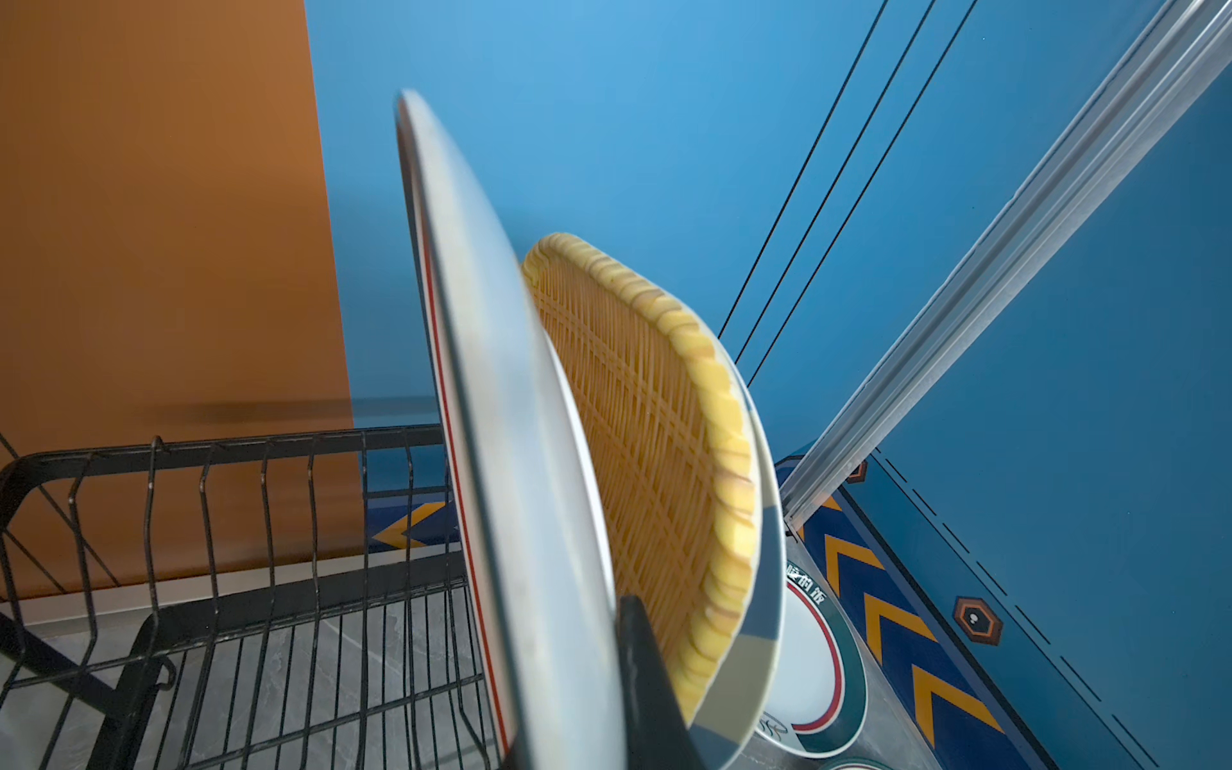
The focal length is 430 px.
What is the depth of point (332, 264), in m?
0.277
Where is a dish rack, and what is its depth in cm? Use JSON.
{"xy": [314, 664], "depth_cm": 36.2}
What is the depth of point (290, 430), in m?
0.348
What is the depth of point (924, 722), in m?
0.521
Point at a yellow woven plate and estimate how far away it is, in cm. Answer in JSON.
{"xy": [652, 378], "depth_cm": 14.6}
